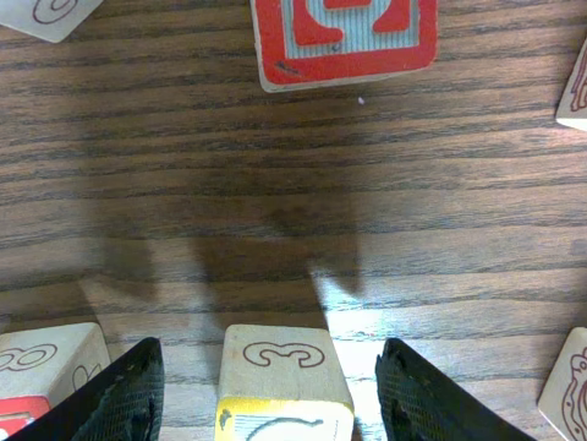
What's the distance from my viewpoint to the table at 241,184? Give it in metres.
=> 0.101 metres
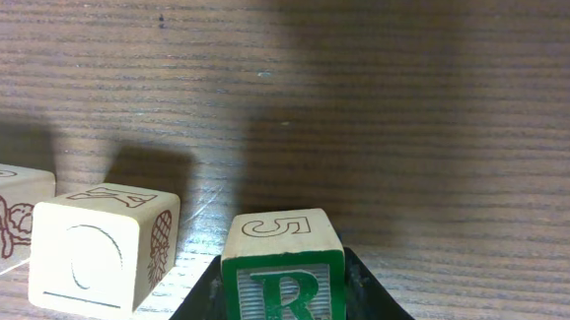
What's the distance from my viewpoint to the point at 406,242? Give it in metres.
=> 0.109 metres
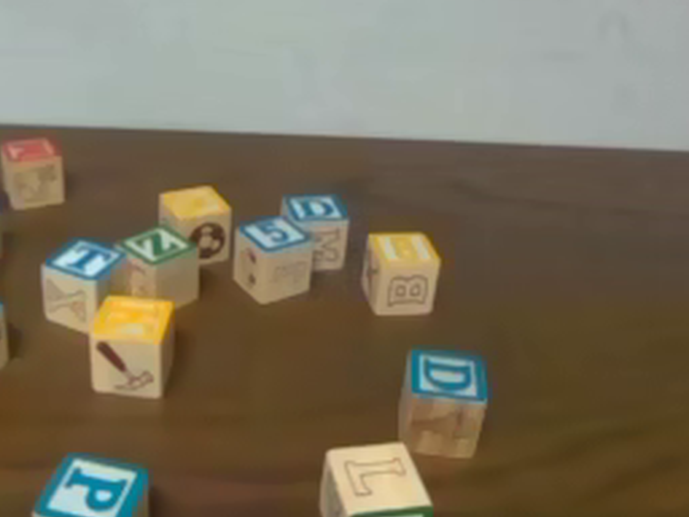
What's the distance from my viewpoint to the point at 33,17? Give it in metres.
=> 0.564 metres
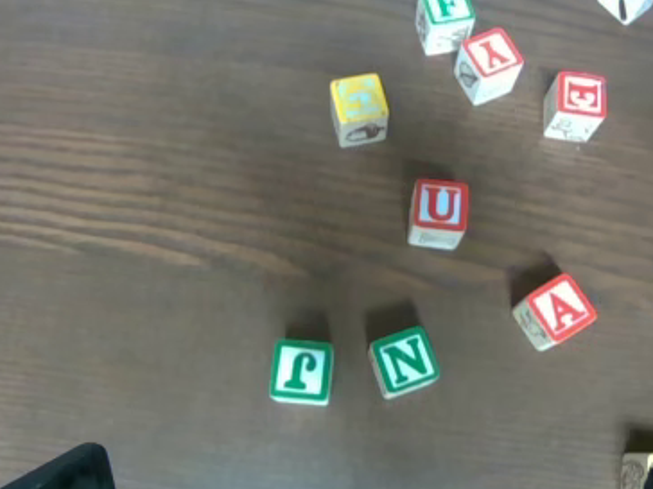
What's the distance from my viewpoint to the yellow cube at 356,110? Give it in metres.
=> 0.352 metres
